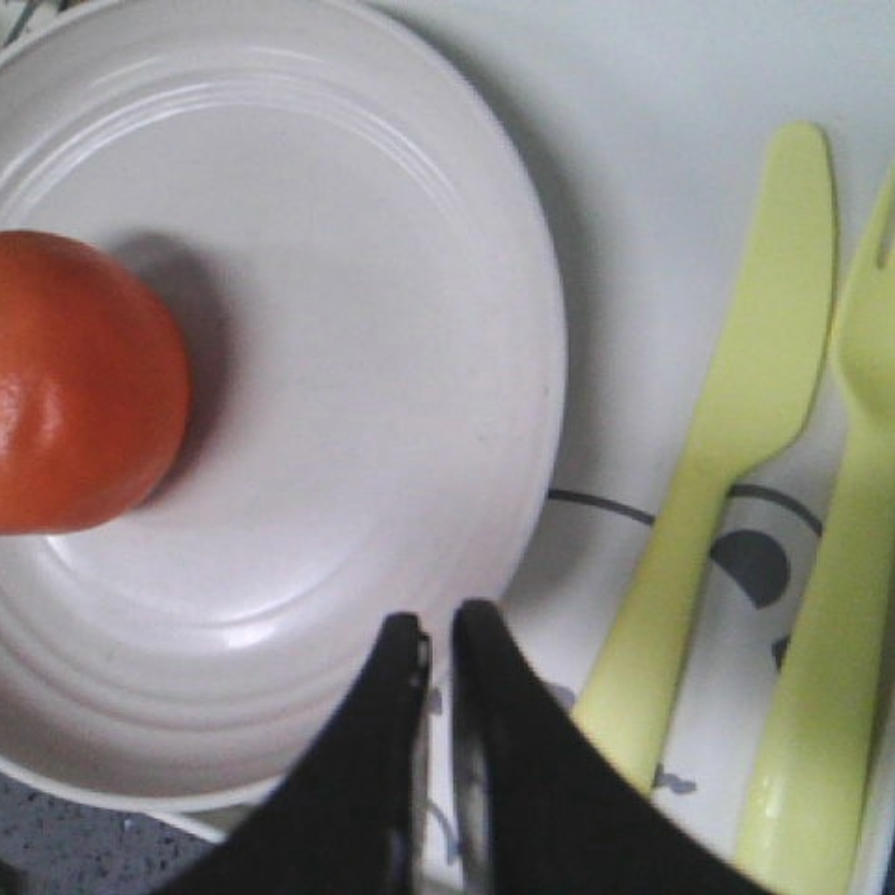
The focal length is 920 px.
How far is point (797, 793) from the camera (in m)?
0.18
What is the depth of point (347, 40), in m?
0.23
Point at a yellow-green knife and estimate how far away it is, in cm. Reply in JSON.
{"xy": [720, 450], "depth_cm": 20.0}
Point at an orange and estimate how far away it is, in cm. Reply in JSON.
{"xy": [21, 383], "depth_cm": 18.6}
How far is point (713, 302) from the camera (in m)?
0.21
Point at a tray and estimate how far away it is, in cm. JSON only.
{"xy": [642, 114], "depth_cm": 21.7}
